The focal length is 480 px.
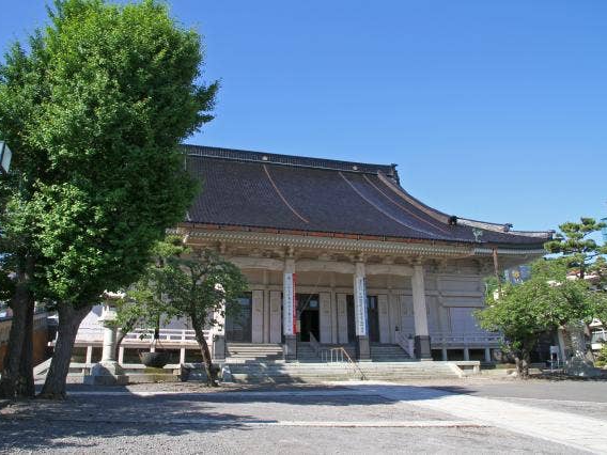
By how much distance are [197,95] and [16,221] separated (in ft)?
16.6

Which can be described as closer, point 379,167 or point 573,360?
point 573,360

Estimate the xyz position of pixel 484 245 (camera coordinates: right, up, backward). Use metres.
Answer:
(8.82, -0.86, -23.79)

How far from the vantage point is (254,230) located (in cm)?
1980

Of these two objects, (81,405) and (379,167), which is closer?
(81,405)

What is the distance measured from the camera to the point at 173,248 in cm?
1690

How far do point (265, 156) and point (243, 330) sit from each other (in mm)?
12174

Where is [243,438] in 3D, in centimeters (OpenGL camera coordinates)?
(-80, -279, -638)

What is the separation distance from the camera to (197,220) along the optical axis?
19814mm

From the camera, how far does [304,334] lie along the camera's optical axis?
79.3 ft

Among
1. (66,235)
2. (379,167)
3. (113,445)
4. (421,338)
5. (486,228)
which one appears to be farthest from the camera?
(379,167)

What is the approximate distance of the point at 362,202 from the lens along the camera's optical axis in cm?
2818

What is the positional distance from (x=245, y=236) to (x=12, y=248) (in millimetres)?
11203

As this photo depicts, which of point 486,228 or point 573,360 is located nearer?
point 573,360

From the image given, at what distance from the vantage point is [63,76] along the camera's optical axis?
979 cm

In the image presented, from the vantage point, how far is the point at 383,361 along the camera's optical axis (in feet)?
69.8

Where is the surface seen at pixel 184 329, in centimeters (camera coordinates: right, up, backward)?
(-516, -442, -2086)

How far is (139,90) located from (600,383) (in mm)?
17712

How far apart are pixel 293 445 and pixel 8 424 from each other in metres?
4.05

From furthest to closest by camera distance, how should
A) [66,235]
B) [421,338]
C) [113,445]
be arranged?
[421,338]
[66,235]
[113,445]

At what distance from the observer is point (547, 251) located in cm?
2484

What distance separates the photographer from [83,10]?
10.8m

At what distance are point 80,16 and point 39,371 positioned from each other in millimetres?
12518
